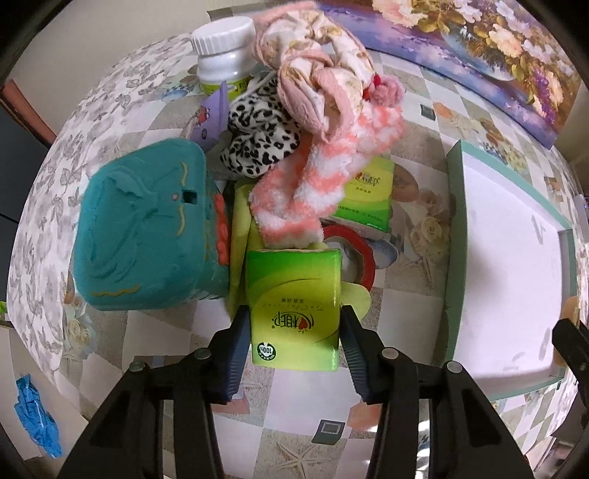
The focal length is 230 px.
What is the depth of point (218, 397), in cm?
6.1
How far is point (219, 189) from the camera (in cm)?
17.3
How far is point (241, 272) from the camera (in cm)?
13.4
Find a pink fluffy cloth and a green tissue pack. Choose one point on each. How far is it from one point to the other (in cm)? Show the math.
Pink fluffy cloth: pixel (301, 190), depth ≈ 10.6 cm
Green tissue pack: pixel (293, 286), depth ≈ 10.6 cm
Offset across the image ≈ 4.6 cm
Depth offset = 10.6 - 10.6 = 0.0 cm
Total distance = √(offset across the image² + depth offset²) = √(4.6² + 0.0²) = 4.6 cm
